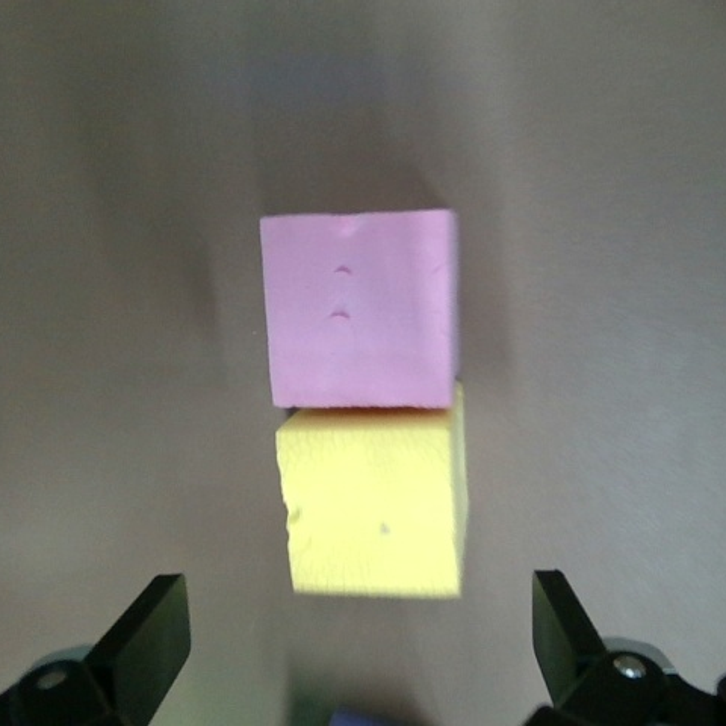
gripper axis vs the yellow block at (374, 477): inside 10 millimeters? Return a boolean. False
